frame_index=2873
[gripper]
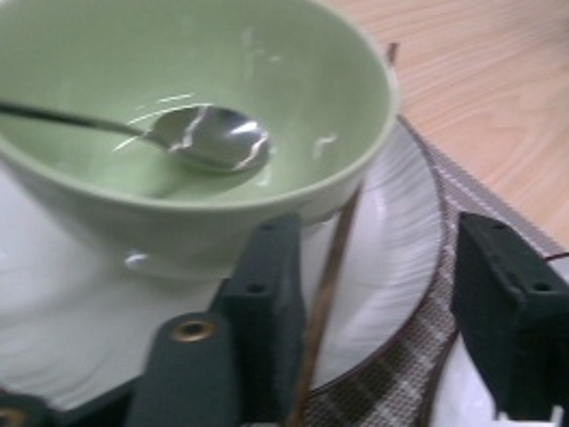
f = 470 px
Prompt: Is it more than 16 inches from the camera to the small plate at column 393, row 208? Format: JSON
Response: {"result": false}

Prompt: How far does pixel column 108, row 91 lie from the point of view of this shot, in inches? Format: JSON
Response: {"result_in": 7.0}

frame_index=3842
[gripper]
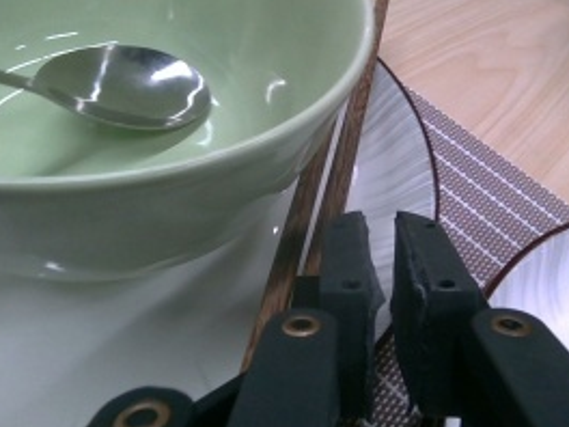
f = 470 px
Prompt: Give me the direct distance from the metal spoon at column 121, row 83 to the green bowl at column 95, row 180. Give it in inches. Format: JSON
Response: {"result_in": 3.6}

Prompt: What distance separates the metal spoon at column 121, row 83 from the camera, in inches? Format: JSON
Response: {"result_in": 5.8}

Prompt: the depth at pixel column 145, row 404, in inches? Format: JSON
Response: {"result_in": 2.3}

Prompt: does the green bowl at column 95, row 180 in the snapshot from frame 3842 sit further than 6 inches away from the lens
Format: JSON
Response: {"result": false}

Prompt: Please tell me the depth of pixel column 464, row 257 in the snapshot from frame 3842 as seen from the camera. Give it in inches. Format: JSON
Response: {"result_in": 6.3}

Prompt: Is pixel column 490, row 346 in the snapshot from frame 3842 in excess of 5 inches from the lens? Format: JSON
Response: {"result": false}

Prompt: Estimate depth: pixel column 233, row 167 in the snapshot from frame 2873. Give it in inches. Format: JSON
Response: {"result_in": 7.6}

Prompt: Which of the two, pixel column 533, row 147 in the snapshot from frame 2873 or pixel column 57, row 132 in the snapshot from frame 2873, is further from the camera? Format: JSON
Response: {"result": "pixel column 533, row 147 in the snapshot from frame 2873"}

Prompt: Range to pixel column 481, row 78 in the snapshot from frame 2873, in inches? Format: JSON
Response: {"result_in": 12.0}

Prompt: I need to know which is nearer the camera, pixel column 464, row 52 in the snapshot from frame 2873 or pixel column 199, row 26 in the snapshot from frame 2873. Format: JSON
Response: {"result": "pixel column 199, row 26 in the snapshot from frame 2873"}

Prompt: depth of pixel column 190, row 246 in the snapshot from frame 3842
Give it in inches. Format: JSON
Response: {"result_in": 4.0}

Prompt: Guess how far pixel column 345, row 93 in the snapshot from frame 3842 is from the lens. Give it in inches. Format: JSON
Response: {"result_in": 3.5}

